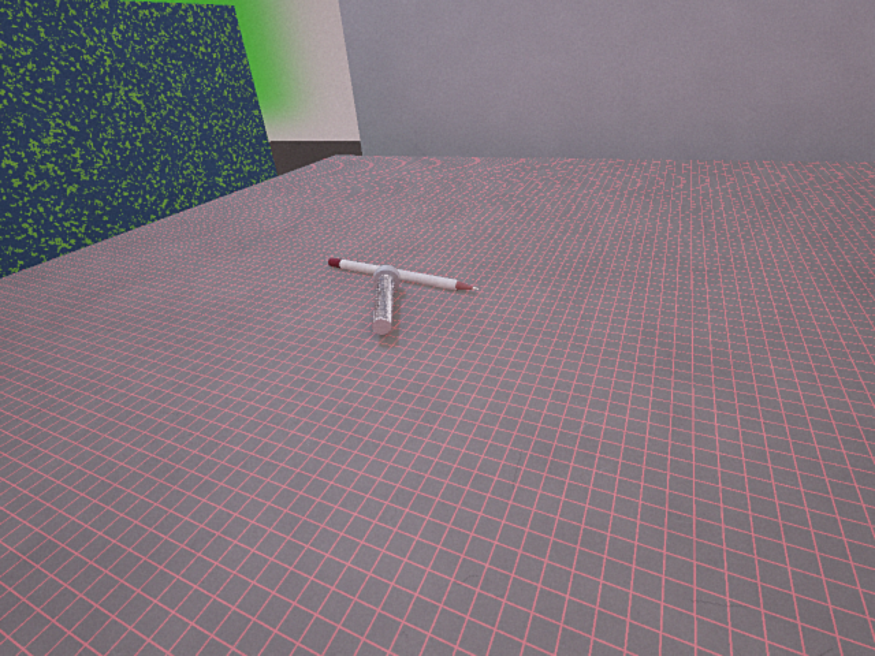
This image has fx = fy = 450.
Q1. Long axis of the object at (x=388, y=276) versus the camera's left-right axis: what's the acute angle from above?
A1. 87°

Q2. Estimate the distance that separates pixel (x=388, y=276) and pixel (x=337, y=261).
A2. 71 mm

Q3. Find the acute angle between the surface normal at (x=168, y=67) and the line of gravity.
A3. 90°

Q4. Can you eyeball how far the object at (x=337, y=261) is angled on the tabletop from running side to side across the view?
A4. 30°

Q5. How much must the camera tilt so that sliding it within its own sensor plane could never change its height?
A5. 58°

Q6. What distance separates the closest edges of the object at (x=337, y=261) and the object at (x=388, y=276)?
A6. 8 mm

